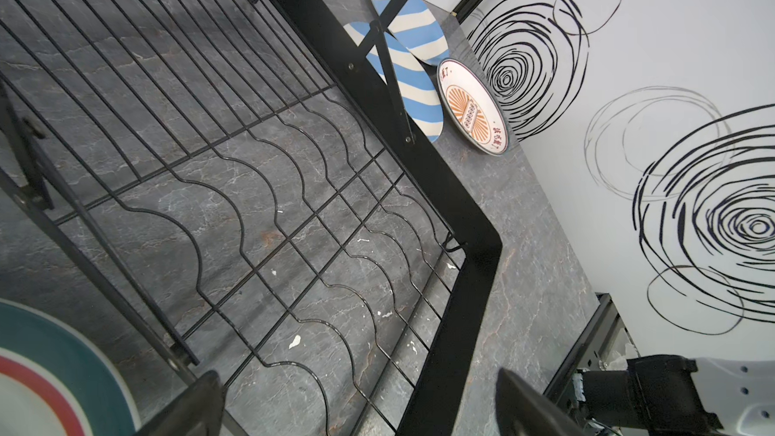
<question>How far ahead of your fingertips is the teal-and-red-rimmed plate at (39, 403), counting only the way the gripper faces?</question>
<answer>About 2.6 centimetres</answer>
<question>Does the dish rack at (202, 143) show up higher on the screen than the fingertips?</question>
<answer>Yes</answer>
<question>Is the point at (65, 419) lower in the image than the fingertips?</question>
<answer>Yes</answer>
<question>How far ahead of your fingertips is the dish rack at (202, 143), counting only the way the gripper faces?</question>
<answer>About 17.4 centimetres</answer>
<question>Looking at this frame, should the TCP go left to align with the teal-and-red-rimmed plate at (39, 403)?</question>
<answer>Yes</answer>
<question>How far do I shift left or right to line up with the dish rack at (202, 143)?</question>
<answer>Left 12.9 centimetres</answer>
